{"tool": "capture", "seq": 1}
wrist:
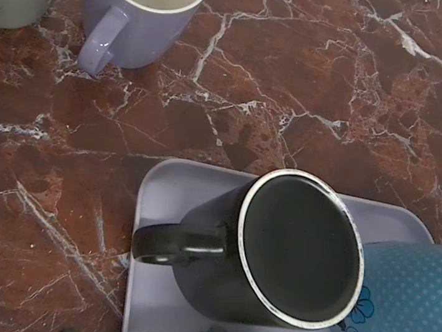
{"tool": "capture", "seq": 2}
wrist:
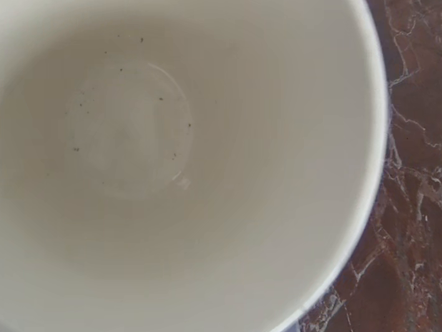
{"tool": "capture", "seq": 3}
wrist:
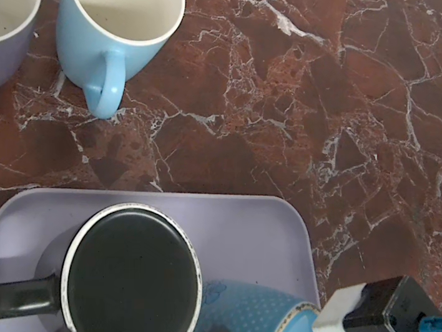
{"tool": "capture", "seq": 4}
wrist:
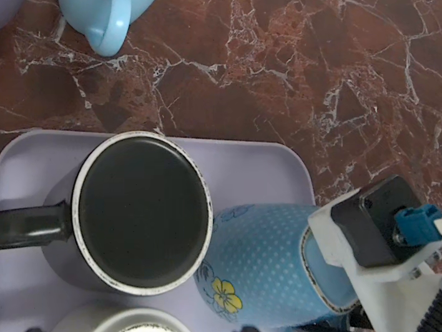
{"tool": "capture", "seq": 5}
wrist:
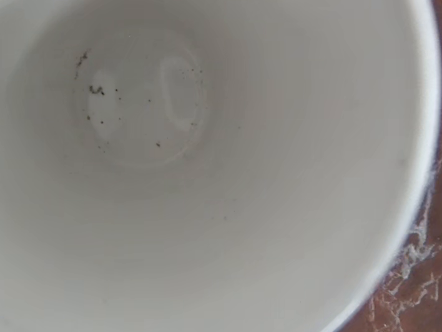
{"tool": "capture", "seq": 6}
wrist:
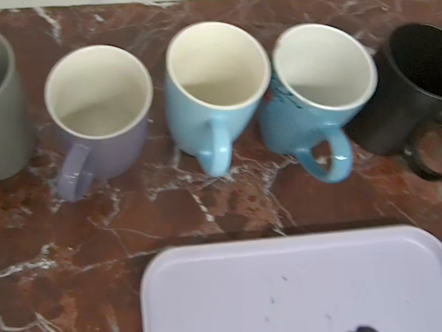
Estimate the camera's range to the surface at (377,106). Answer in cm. 41.3 centimeters
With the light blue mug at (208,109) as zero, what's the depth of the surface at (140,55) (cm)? 13.2 centimeters
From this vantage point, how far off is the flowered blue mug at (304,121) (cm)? 35.9 centimeters
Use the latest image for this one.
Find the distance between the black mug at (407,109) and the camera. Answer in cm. 39.7 centimeters
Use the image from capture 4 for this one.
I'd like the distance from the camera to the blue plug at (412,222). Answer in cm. 20.6 centimeters
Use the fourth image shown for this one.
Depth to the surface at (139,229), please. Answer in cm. 21.8 centimeters
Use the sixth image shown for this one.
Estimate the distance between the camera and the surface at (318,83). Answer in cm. 40.1 centimeters
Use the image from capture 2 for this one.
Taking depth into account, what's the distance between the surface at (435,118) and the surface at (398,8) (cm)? 12.5 centimeters
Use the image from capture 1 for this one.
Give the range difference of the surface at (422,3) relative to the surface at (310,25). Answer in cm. 9.2 centimeters
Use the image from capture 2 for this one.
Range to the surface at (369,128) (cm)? 7.8 centimeters
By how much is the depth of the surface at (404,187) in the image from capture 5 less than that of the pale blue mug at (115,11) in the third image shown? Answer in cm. 25.4 centimeters
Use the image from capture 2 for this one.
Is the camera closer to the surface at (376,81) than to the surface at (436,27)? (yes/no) yes
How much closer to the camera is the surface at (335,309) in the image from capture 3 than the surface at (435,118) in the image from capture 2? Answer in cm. 30.1 centimeters
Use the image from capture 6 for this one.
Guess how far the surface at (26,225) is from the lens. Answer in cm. 35.5 centimeters
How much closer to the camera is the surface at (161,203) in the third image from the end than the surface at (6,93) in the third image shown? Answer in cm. 7.6 centimeters
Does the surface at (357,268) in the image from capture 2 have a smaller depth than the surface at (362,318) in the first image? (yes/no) no
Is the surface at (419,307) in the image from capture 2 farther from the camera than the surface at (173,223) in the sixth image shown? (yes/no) yes
